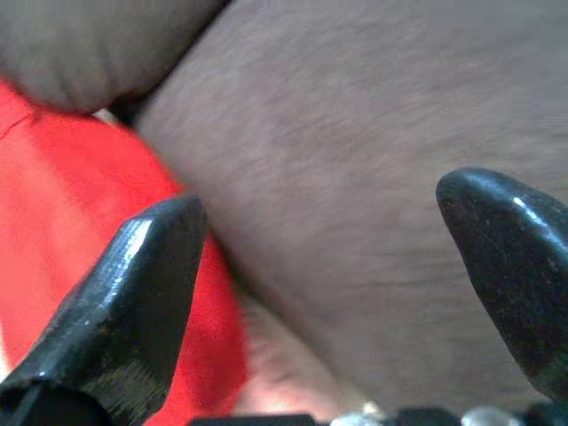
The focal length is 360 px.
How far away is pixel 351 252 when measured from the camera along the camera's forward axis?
0.531 ft

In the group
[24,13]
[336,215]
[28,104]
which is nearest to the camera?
[336,215]

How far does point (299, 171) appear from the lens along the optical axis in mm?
177

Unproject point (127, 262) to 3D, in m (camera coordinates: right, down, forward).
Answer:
(-0.028, 0.009, 0.064)

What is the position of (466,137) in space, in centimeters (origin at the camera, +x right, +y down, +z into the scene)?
(7.3, -2.9, 14.4)

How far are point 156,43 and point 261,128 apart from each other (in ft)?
0.35

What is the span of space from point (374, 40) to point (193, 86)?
4.52 inches

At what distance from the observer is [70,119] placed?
24.5 centimetres

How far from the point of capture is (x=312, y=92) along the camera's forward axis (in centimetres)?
18.4

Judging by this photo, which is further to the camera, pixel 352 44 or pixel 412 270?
pixel 352 44

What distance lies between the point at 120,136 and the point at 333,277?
0.587 feet

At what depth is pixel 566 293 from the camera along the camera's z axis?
0.06m

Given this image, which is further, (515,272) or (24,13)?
(24,13)

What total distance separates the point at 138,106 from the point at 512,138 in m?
0.23

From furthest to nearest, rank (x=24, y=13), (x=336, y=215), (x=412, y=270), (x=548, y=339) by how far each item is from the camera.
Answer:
(x=24, y=13)
(x=336, y=215)
(x=412, y=270)
(x=548, y=339)

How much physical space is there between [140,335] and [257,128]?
146mm

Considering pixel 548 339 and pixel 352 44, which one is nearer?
pixel 548 339

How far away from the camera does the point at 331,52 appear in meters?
0.19

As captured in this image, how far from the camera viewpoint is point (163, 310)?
0.230 ft

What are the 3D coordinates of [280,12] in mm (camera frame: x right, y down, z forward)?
(-2, -123, 223)

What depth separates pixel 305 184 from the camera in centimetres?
17.5

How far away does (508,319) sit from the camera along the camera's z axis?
77 millimetres

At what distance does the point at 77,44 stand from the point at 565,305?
0.26 metres
